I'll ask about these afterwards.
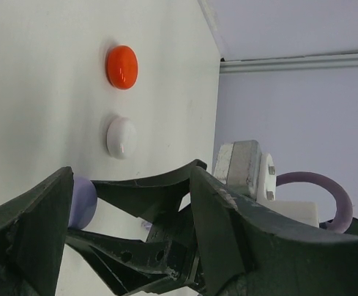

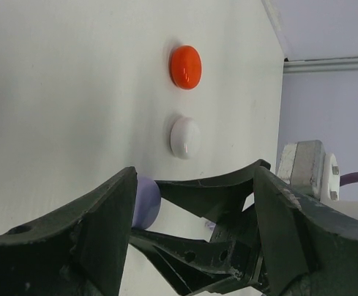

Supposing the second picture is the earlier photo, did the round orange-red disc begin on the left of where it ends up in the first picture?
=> no
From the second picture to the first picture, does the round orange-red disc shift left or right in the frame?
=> left
